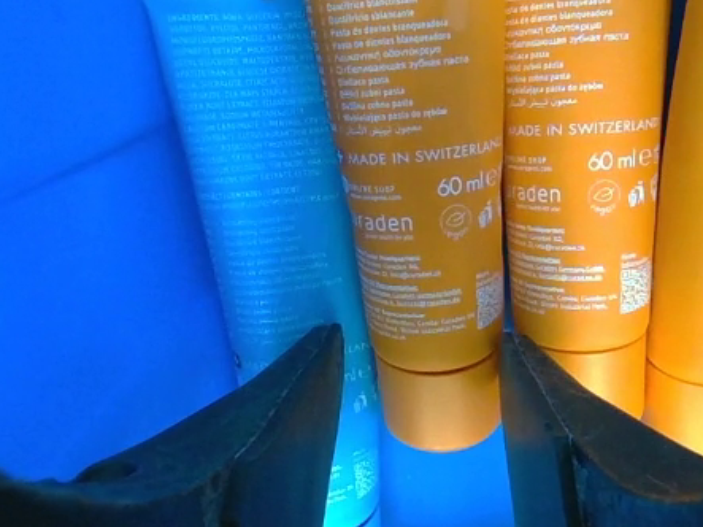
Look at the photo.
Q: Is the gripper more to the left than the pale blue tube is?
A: No
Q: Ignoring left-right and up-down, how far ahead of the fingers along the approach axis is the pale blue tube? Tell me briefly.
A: Around 3.2 cm to go.
